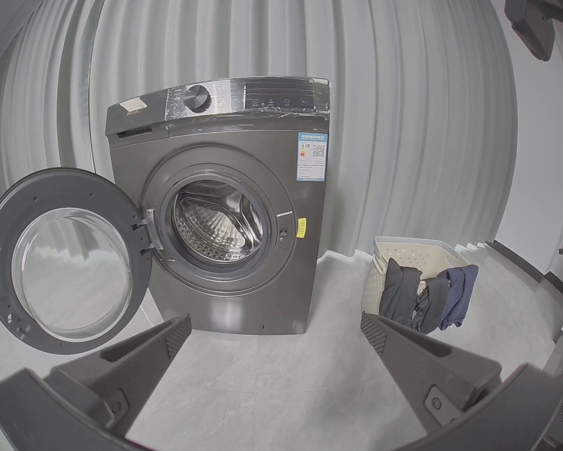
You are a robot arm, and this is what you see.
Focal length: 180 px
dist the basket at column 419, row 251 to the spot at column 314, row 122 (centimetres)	75
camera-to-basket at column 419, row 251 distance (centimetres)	72
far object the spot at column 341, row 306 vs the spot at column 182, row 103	spot at column 341, row 306
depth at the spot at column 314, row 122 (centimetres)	37
